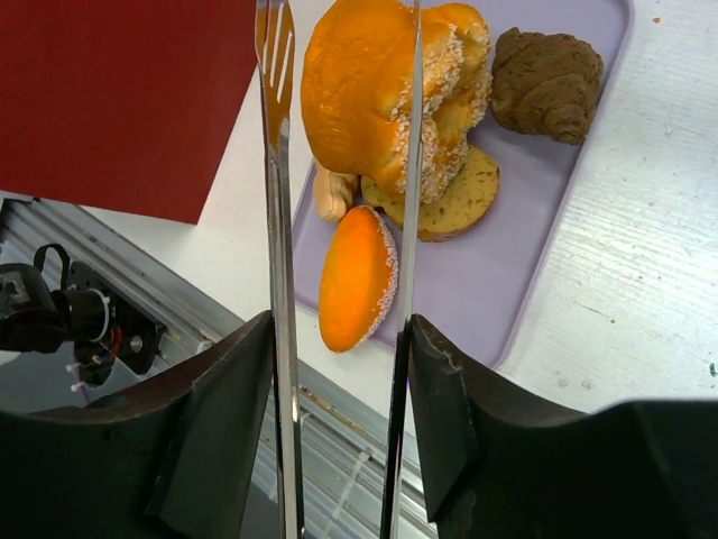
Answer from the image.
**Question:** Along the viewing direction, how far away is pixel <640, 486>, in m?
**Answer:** 0.033m, roughly.

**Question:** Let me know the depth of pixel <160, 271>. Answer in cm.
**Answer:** Roughly 53.1cm from the viewpoint.

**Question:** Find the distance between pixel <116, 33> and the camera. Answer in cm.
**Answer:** About 34.2cm from the camera.

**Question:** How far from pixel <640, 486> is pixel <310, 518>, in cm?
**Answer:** roughly 43.8cm

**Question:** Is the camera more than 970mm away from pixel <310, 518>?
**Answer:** nope

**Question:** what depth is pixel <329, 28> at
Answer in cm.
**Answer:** Somewhere near 25.7cm.

